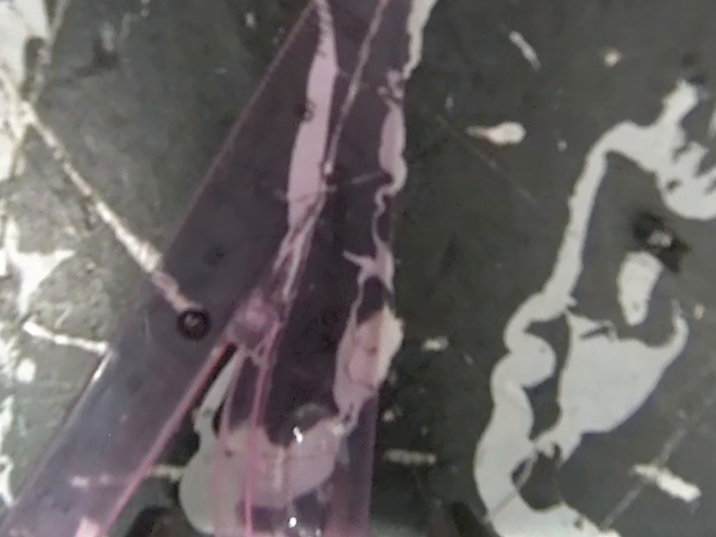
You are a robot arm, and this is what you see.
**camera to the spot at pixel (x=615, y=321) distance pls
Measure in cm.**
10.1cm

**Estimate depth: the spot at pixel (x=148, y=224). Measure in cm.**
9.0cm

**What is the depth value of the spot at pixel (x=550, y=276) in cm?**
9.7cm

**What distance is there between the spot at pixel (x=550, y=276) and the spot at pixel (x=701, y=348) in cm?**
2.4cm

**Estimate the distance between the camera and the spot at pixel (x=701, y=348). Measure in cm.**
10.5cm

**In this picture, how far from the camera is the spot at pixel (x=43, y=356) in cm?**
9.7cm

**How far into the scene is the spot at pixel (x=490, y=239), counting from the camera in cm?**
9.4cm

